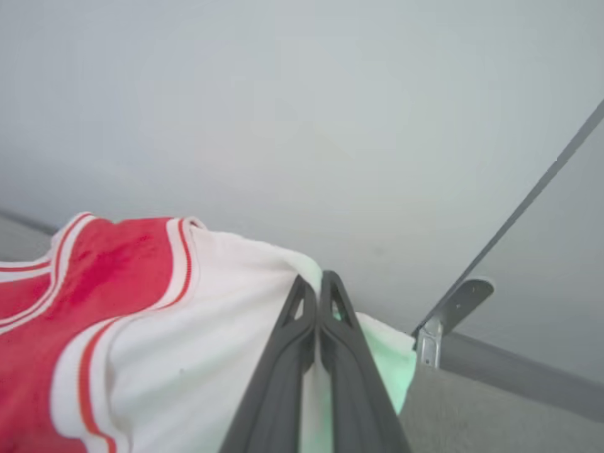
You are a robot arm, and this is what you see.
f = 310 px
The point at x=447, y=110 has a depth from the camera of 243 millimetres.
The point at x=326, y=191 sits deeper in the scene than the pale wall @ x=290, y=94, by 65 millimetres.
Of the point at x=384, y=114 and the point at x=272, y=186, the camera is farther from the point at x=272, y=186.
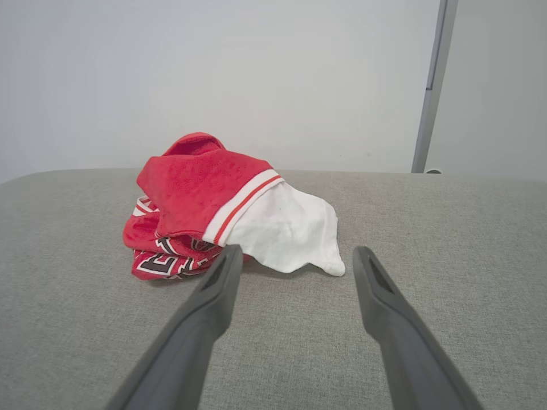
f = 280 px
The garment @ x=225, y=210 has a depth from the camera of 241 millimetres.
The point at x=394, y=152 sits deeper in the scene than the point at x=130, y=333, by 385 millimetres.
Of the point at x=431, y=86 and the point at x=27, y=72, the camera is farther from the point at x=27, y=72.
